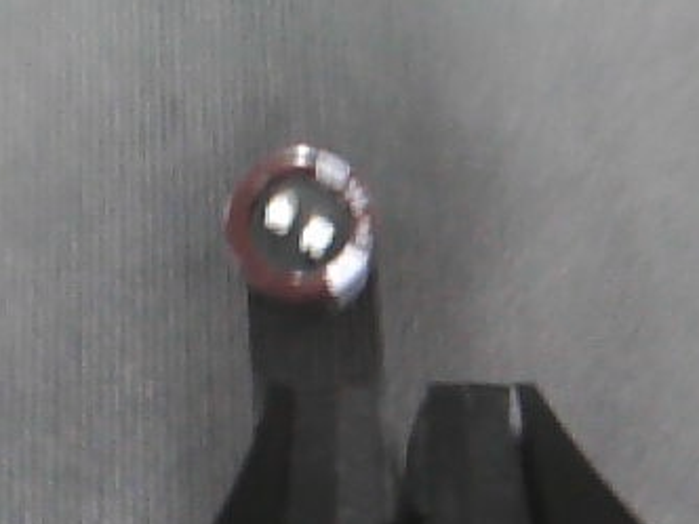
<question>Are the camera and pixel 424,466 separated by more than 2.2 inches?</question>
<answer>yes</answer>
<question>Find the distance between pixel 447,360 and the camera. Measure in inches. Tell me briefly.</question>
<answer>That's 9.6 inches.</answer>
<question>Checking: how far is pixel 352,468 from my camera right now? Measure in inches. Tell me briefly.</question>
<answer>Estimated at 3.8 inches.</answer>
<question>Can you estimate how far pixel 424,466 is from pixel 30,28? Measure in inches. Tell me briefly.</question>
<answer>I get 7.6 inches.</answer>
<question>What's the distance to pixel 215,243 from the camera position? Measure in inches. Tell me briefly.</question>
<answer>Roughly 9.8 inches.</answer>
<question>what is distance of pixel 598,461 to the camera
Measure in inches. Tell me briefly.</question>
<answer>Looks like 9.4 inches.</answer>
